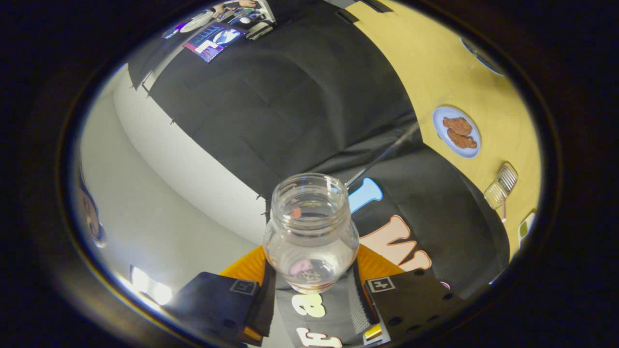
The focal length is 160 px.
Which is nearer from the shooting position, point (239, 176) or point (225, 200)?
point (239, 176)

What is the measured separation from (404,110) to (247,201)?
1907mm

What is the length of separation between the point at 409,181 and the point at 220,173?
1.658 meters

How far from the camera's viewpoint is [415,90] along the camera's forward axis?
1.195 feet

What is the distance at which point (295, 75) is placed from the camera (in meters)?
0.711

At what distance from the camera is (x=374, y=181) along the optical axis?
79.8 cm

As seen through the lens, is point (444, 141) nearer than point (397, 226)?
Yes

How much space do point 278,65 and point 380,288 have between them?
1.023 metres

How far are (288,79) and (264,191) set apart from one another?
1.177 m

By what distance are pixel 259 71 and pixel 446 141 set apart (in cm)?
98.6

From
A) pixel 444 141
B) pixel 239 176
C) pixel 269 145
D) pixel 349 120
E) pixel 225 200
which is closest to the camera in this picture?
pixel 444 141

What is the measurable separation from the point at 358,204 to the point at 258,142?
844 millimetres

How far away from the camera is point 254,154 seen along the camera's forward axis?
3.875 feet

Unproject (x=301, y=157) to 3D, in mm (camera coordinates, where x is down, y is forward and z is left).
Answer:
(-200, 1199, 92)

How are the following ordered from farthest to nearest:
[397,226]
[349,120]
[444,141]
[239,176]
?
[239,176] > [349,120] > [397,226] > [444,141]

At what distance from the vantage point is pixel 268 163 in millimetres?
1252

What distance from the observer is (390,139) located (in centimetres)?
85.8

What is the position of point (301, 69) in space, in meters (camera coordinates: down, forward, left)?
(-0.711, 0.681, 0.068)

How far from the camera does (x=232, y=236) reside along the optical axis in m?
2.411

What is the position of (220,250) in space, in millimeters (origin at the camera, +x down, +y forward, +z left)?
(1353, 2087, 1561)

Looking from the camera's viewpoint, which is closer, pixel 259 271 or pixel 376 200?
pixel 259 271

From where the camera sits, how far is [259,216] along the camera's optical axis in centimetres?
207.6

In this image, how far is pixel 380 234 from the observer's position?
616 millimetres
